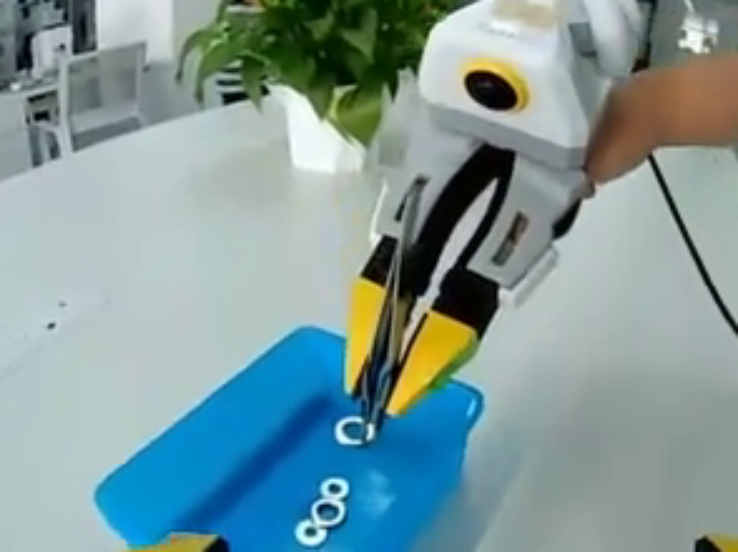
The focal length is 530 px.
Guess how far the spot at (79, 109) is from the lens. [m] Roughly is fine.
Depth: 2.21 metres.
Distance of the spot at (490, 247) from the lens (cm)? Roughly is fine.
Looks like 22 centimetres.
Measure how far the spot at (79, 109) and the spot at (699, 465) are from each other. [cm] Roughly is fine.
Straight line: 270 centimetres.
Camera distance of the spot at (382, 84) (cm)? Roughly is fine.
I'd say 63 centimetres.
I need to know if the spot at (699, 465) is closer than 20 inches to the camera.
Yes
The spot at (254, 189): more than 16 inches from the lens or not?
Yes
